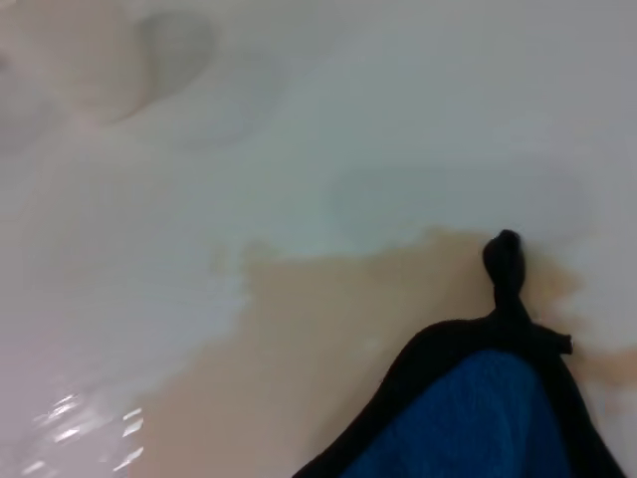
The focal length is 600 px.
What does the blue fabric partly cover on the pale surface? The blue fabric partly covers a tan puddle.
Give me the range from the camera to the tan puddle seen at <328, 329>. 22.5 cm
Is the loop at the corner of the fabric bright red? No, the loop at the corner of the fabric is black.
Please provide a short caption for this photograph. A cloth beside a spill on a glossy surface
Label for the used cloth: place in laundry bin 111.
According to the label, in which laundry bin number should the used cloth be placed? Bin 111
